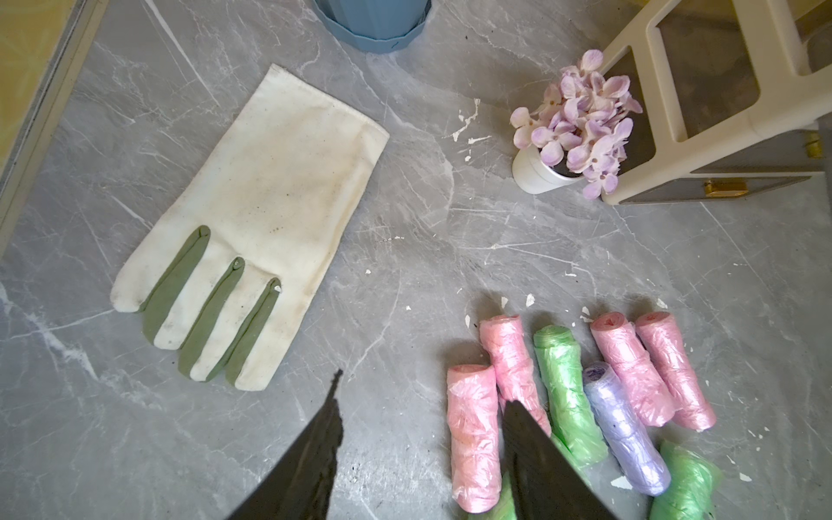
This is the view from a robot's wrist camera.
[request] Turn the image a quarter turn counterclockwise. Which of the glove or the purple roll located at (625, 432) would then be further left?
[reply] the glove
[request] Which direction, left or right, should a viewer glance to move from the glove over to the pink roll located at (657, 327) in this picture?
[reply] right
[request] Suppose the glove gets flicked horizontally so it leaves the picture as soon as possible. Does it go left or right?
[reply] left
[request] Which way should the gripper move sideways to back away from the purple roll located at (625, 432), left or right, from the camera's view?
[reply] left
